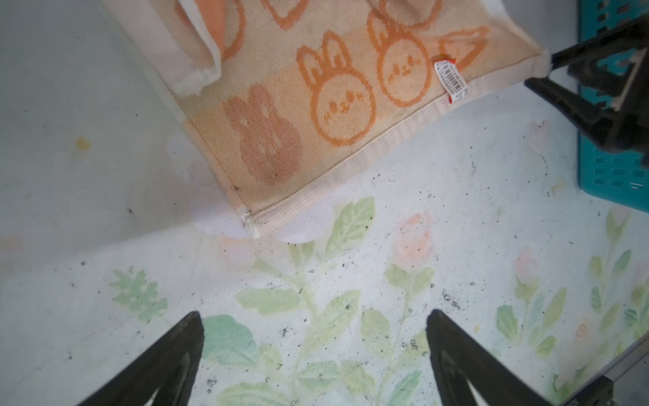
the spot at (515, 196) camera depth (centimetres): 23.1
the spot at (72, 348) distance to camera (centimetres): 12.8
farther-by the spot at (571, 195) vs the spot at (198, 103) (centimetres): 12.6
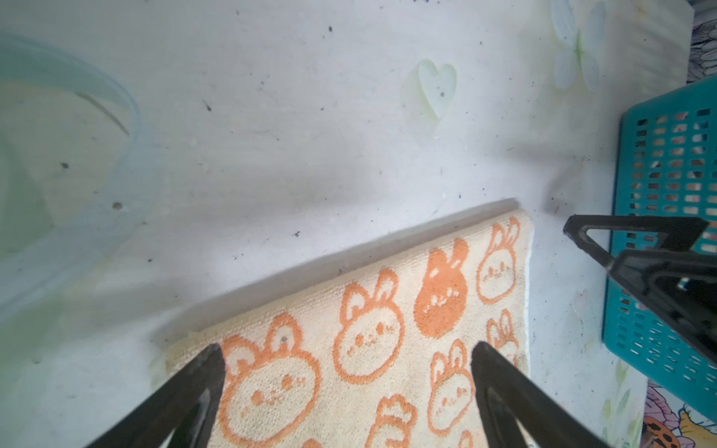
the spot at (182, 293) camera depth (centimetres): 11.1
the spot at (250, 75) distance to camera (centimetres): 11.5
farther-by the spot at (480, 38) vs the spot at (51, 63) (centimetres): 9.1
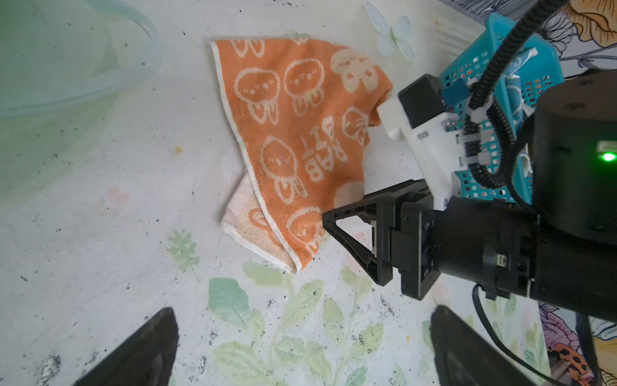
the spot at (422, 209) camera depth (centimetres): 17.7
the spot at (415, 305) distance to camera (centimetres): 36.4
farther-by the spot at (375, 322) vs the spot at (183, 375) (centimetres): 10.6
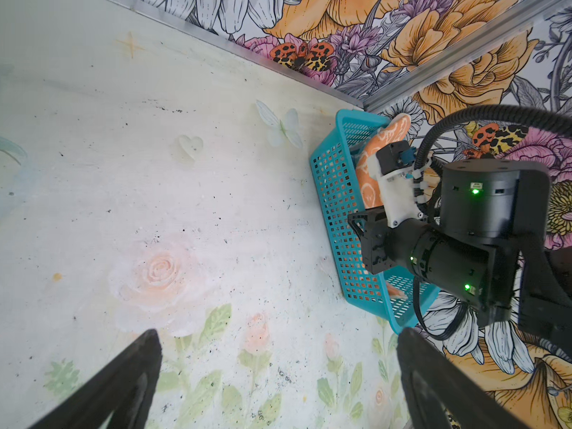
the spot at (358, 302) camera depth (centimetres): 43.0
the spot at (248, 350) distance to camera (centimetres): 32.4
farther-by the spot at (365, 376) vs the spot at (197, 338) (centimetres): 18.2
